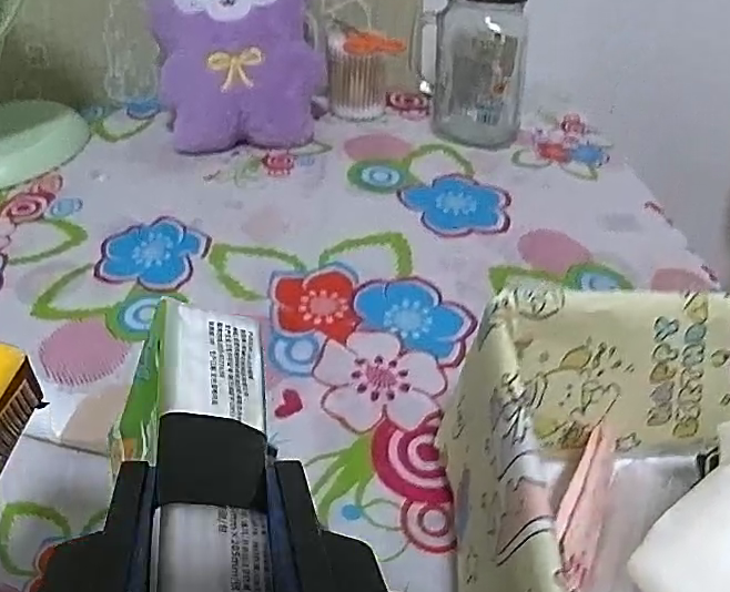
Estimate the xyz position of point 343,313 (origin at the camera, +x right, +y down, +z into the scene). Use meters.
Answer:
(-0.012, 0.010, 0.391)

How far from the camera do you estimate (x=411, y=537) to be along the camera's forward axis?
27.5 centimetres

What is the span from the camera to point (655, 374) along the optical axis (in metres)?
0.262

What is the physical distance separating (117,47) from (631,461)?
1.944 ft

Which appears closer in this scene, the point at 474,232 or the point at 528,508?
the point at 528,508

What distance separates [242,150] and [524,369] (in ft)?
1.231

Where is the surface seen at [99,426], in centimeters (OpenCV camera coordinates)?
(-12.7, 6.4, 30.8)

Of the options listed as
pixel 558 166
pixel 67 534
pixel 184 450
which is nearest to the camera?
pixel 184 450

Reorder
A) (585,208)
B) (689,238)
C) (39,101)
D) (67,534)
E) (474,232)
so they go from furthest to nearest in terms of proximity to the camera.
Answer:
(689,238)
(39,101)
(585,208)
(474,232)
(67,534)

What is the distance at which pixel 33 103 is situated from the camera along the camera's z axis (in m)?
0.602

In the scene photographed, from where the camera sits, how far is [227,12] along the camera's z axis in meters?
0.520

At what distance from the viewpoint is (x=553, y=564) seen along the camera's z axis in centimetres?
15.8

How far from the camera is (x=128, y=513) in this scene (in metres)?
0.095

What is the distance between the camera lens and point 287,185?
0.510m

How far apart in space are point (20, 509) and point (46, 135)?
0.387 metres

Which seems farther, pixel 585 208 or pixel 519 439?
pixel 585 208

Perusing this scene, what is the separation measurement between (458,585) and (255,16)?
0.458m

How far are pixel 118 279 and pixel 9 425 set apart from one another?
28.8 cm

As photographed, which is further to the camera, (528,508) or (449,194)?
(449,194)

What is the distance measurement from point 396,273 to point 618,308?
0.196m

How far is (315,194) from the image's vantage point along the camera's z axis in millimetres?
500

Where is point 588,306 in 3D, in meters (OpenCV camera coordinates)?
(0.083, 0.003, 0.244)

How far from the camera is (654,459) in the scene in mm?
290
